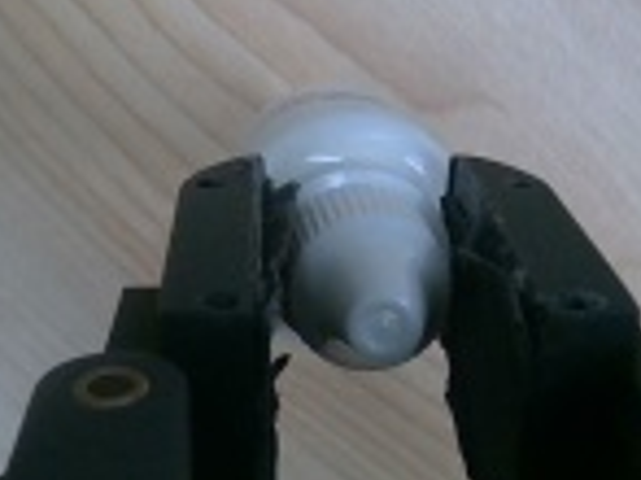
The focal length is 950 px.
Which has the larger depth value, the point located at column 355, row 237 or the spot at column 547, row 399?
point located at column 355, row 237
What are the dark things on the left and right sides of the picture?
They are the black jaws of a gripper.
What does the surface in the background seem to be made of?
It seems to be made of light-coloured wood.
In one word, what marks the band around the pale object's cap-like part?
Ridges
